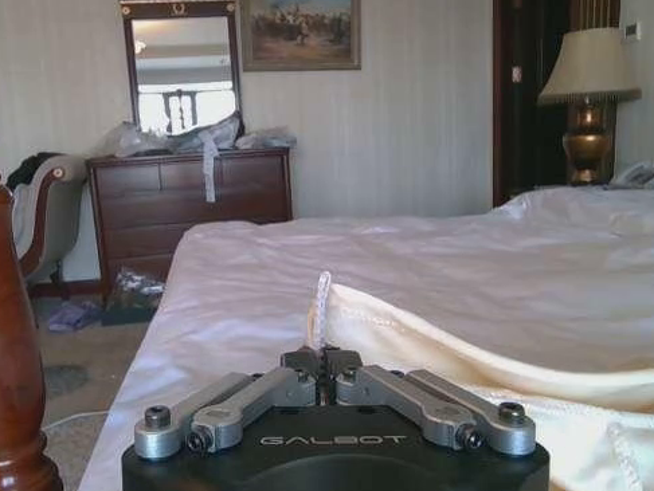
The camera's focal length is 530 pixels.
In this image, the depth of the spot at pixel (455,10) is roughly 12 feet.
Measured from the camera, the farther of the spot at pixel (641,48) and the spot at pixel (449,89) is the spot at pixel (449,89).
A string stretched from the spot at pixel (560,313) to the spot at pixel (449,89) would measure 11 feet.
The image puts the spot at pixel (249,4) at a depth of 11 feet.
Comparing how far the spot at pixel (96,314) and the spot at pixel (560,313) are from the camera, the nearer is the spot at pixel (560,313).
